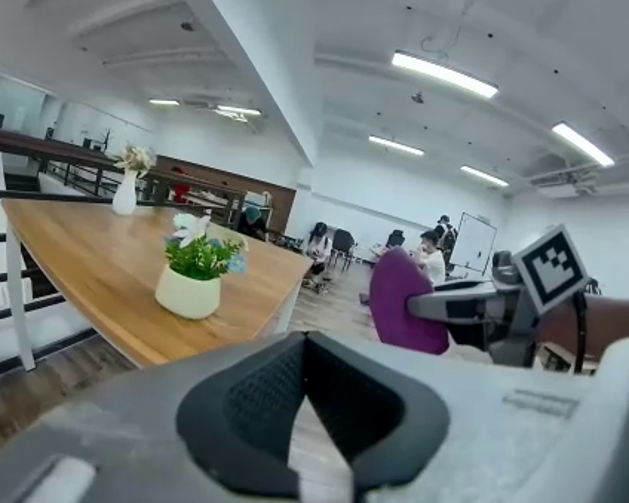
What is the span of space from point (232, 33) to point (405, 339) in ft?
6.666

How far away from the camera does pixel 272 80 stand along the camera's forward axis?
1.966m

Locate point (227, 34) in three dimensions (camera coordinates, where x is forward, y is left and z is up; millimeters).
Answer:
(1135, 638, 1615)

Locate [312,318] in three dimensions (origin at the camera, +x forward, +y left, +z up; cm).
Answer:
(224.1, 1.8, -67.1)

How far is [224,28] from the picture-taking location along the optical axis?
1.065 meters

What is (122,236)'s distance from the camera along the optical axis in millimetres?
584

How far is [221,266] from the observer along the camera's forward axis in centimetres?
41.6

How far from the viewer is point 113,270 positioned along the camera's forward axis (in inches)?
15.93

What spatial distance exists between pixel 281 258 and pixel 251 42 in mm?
1860

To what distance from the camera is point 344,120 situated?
437.2 centimetres

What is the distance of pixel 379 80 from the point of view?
2.892 meters

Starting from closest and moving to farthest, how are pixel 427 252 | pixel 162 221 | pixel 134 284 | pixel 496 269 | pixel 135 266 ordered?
pixel 496 269 → pixel 134 284 → pixel 135 266 → pixel 162 221 → pixel 427 252

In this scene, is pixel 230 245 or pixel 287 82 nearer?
pixel 230 245

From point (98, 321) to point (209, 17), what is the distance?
1.881 meters

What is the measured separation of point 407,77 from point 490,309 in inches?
148.23

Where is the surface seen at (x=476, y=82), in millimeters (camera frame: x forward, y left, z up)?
(1639, -1728, 1656)

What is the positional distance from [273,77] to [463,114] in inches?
127.65

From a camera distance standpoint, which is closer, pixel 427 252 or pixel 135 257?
pixel 135 257

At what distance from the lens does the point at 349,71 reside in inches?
109.50

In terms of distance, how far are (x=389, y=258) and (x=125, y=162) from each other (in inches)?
39.84

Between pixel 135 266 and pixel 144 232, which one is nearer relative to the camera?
pixel 135 266

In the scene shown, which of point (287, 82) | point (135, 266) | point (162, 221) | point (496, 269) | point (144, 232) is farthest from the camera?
point (287, 82)

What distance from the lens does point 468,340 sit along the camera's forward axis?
0.253m
